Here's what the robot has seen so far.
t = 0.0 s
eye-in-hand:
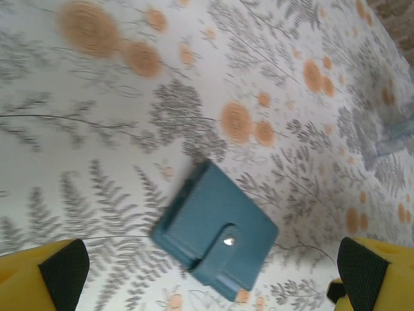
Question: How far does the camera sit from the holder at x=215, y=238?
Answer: 20.8 cm.

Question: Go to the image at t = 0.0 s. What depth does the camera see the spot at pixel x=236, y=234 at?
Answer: 21.9 cm.

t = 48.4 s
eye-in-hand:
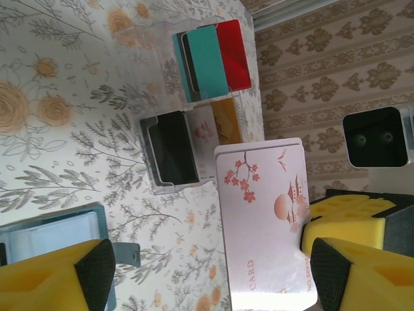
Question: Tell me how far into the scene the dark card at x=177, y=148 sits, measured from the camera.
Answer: 30.8 cm.

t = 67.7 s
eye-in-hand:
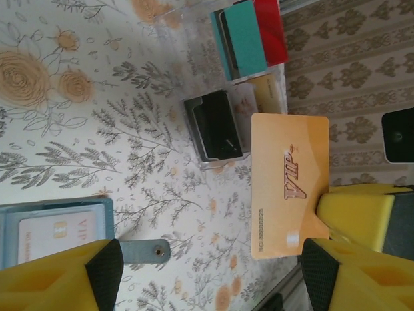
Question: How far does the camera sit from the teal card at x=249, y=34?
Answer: 32.0 cm.

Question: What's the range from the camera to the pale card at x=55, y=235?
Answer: 18.8 cm.

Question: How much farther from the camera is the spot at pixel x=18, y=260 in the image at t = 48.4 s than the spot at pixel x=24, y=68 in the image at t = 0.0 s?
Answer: 3.1 cm.

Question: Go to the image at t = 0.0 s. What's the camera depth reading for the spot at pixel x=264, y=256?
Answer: 24.2 cm.

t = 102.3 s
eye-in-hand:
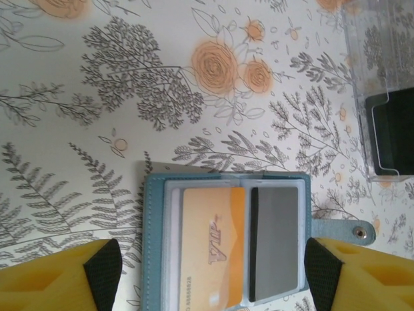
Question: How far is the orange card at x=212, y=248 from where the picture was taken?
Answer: 17.5 cm.

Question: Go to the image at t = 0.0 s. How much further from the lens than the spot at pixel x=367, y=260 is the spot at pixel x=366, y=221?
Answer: 33.9 cm.

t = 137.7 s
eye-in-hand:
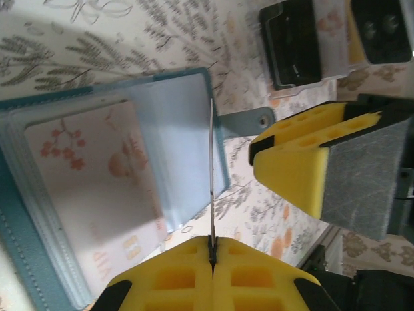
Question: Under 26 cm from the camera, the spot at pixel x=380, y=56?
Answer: Yep.

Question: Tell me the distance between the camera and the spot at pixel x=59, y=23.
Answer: 12.2 cm.

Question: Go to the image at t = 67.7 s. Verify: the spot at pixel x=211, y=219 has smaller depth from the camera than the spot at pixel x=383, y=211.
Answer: Nope.

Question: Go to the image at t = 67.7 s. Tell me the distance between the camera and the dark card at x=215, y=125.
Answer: 33.1 cm.

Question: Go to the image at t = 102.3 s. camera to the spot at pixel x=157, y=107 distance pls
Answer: 17.1 cm.

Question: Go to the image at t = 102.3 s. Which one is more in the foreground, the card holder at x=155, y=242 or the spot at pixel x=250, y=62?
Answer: The card holder at x=155, y=242.

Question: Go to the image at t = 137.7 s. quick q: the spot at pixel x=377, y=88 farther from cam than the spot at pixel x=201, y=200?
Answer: Yep.

